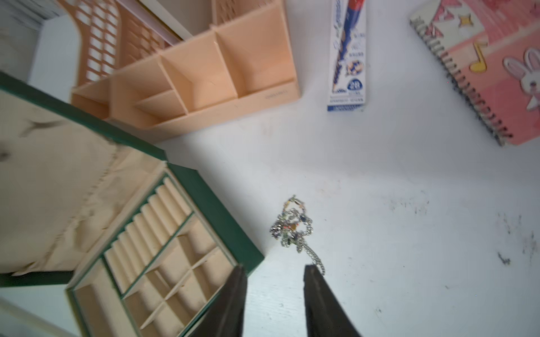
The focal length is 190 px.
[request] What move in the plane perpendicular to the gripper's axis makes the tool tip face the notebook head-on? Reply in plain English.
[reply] 0.246 m to the right and 0.119 m up in the gripper's frame.
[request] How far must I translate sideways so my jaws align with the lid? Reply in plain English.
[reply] Around 0.229 m to the left.
